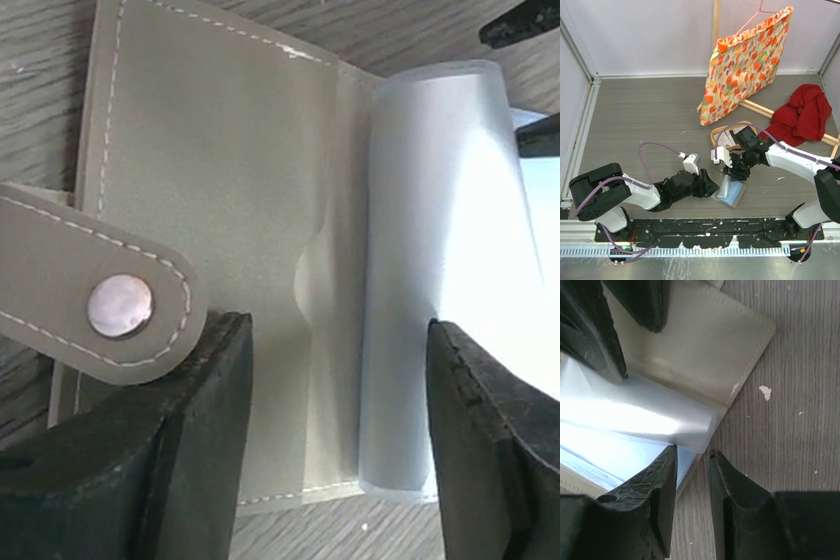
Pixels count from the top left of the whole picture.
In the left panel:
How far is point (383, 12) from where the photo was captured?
18.2 centimetres

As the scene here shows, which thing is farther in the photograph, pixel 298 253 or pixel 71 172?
pixel 298 253

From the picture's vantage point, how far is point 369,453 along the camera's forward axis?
6.39 inches

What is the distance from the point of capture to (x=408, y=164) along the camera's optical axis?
15.3cm

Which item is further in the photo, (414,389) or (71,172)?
(414,389)

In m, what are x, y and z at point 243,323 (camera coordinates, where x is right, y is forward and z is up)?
(-0.007, 0.143, -0.008)

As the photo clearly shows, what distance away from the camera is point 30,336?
11.6cm

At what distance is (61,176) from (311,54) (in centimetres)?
6.8

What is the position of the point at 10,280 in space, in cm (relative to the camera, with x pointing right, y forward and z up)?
(-4.3, 11.9, 0.0)

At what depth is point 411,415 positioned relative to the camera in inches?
6.15

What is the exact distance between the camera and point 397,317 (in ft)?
0.515

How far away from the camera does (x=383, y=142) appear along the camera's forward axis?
0.158 metres

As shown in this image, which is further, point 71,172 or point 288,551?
point 288,551

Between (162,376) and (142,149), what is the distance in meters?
0.052

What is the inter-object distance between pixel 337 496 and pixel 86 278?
3.59 inches

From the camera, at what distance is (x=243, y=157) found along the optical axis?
0.157 m

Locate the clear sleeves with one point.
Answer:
(456, 261)

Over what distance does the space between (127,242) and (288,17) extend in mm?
79
